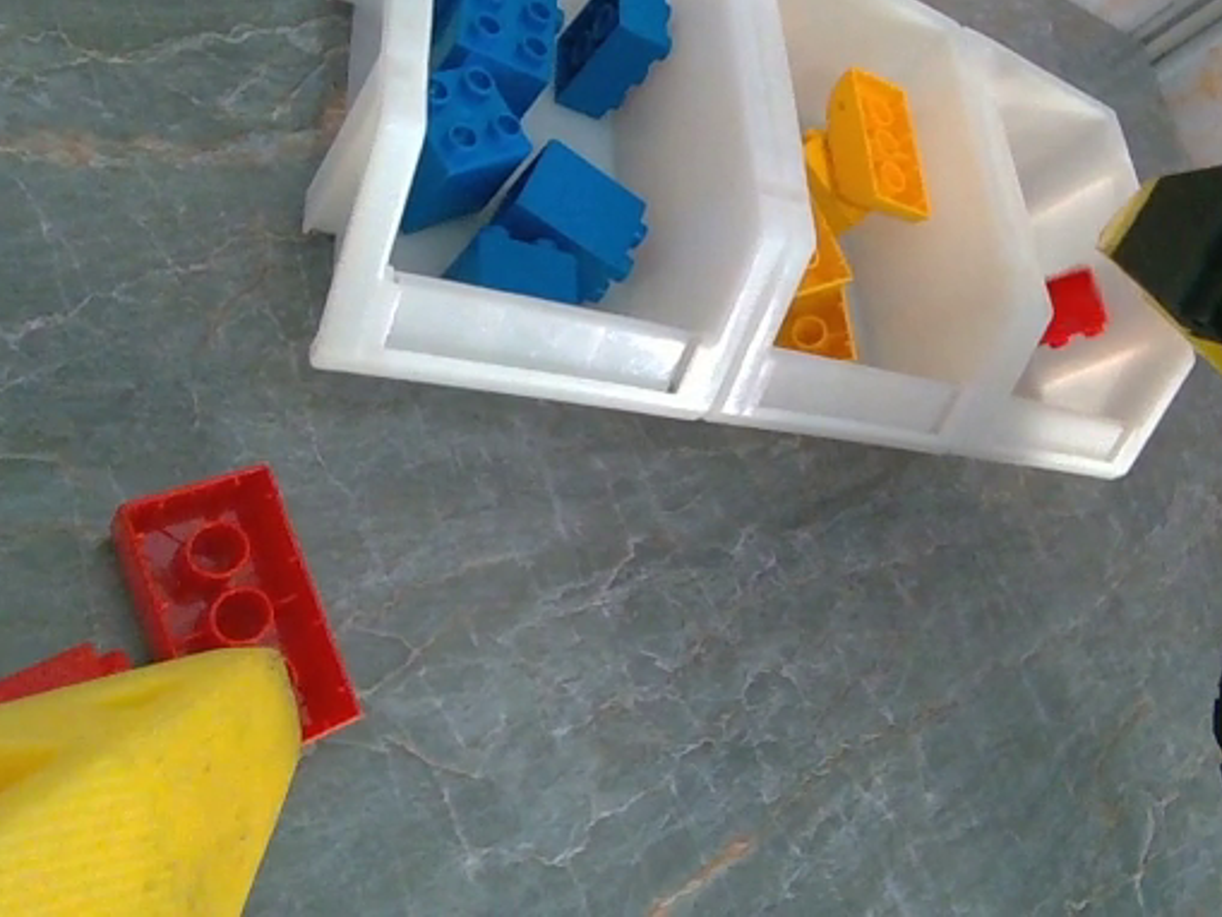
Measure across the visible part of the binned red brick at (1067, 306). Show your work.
True span ~ 3.2 cm
Edges: (1057, 273), (1077, 338)
Span in the image = sqrt((1077 - 1057)**2 + (338 - 273)**2) = 68 px
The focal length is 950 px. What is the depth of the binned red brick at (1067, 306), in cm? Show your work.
Distance from the camera = focal length * true span / span in the image = 950 * 3.2 / 68 = 44.7 cm
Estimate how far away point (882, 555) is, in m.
0.368
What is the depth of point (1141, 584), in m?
0.470
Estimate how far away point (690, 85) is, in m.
0.326
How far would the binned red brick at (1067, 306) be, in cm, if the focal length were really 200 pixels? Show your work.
Distance from the camera = focal length * true span / span in the image = 200 * 3.2 / 68 = 9.4 cm
